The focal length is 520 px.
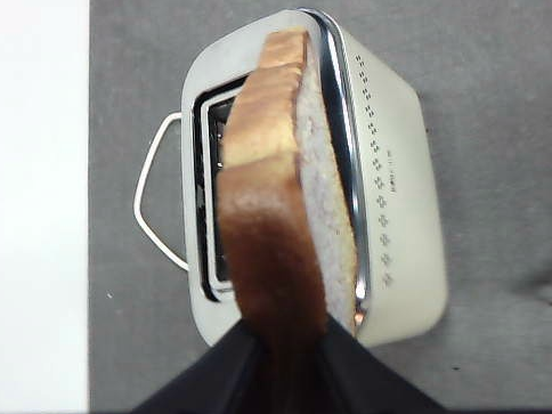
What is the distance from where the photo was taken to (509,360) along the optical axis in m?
0.431

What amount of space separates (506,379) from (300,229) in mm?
409

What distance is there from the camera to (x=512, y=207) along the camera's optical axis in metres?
0.443

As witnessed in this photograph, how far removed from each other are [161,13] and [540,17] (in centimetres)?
50.4

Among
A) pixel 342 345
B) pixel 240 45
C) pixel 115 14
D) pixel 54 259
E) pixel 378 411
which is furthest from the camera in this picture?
pixel 115 14

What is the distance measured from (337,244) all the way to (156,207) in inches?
23.00

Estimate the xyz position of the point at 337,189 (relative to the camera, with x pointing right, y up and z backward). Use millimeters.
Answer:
(20, 6, -170)

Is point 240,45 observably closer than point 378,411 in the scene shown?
No

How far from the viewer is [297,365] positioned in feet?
0.346

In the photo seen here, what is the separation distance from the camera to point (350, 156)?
0.335 meters

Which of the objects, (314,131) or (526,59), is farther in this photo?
(526,59)

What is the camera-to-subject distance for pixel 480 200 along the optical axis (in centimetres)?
45.9

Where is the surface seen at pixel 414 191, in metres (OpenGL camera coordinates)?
(0.111, 0.013, -0.414)

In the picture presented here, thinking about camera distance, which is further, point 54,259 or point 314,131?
point 54,259

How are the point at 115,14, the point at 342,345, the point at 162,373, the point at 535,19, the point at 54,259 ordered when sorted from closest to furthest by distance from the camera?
1. the point at 342,345
2. the point at 535,19
3. the point at 162,373
4. the point at 54,259
5. the point at 115,14

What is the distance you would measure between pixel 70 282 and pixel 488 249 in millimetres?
564

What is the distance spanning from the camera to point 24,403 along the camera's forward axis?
2.183 ft

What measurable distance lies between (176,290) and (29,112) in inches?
12.96

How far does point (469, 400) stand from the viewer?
44.7 cm

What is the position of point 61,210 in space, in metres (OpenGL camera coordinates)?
(-0.306, -0.005, -0.749)

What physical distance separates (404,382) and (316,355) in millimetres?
20

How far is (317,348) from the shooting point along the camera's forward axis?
0.338 ft

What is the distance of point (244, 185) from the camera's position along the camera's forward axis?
97 millimetres
